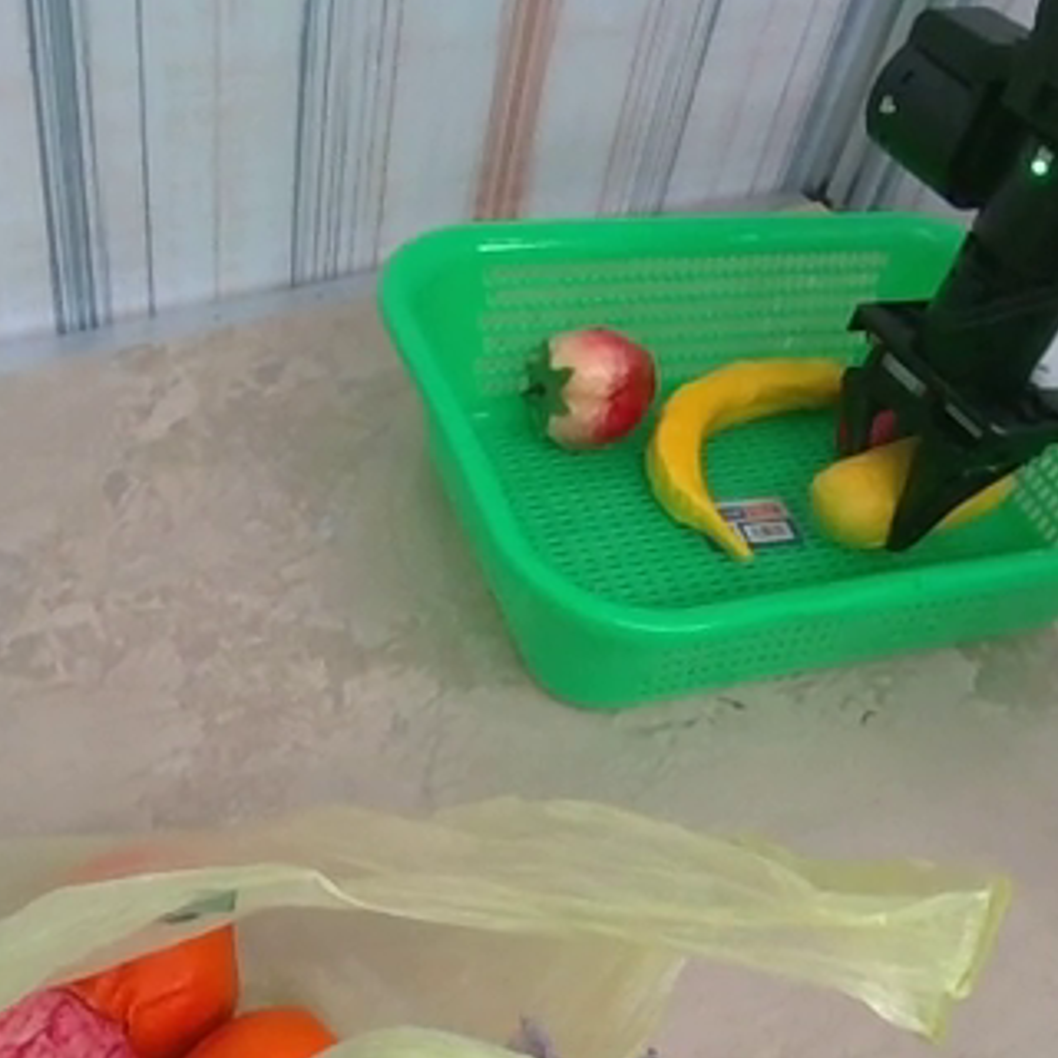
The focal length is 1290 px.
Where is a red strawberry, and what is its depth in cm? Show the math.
Position in the image: (586, 378)
Edges: (527, 388), (656, 388)
Span in pixels = 656 - 527 = 129 px
Actual span ≈ 6.6 cm
Distance = focal length * actual span / span in pixels = 1290 * 6.6 / 129 = 66.0 cm
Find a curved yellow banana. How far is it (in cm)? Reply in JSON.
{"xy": [755, 388], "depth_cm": 69.9}
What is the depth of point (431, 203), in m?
0.772
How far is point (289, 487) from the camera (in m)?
0.621
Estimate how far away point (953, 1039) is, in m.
0.509
